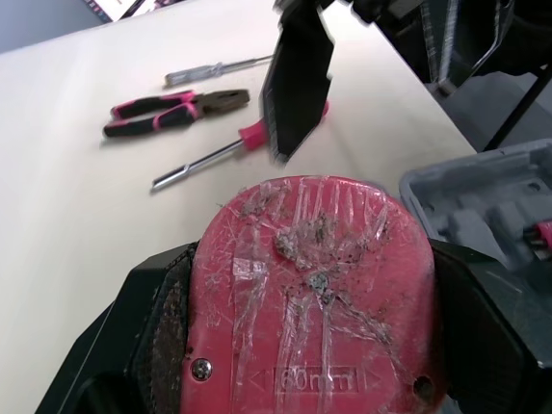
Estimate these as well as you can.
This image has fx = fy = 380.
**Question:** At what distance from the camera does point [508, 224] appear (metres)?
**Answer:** around 0.228 metres

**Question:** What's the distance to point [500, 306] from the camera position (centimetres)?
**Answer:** around 6.3 centimetres

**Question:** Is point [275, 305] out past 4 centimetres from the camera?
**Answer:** yes

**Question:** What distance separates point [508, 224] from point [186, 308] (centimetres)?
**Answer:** around 21.6 centimetres

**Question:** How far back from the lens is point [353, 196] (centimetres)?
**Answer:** around 9.0 centimetres

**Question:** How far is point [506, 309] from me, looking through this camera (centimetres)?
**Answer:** around 6.3 centimetres

